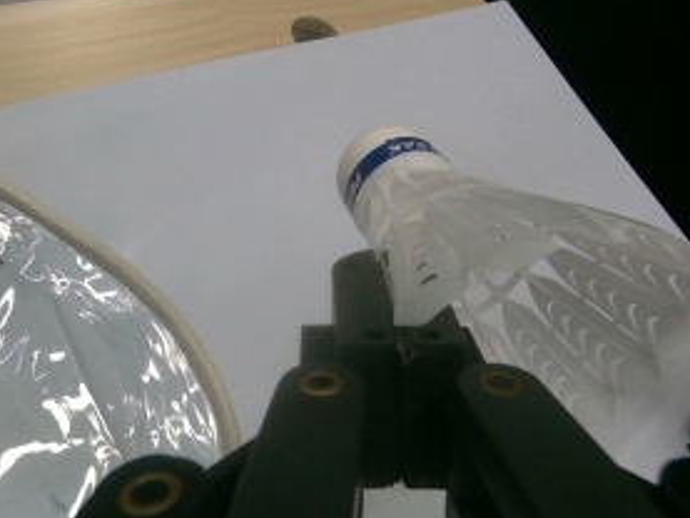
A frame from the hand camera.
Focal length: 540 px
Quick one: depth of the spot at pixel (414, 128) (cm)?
Roughly 48.4 centimetres
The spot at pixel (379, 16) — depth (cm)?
Roughly 55.8 centimetres
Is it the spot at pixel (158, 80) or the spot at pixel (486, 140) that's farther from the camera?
The spot at pixel (486, 140)
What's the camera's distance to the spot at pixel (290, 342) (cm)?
Roughly 35.9 centimetres
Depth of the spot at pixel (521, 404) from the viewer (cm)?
Roughly 6.7 centimetres
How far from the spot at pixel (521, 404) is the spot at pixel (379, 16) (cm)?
Roughly 56.0 centimetres
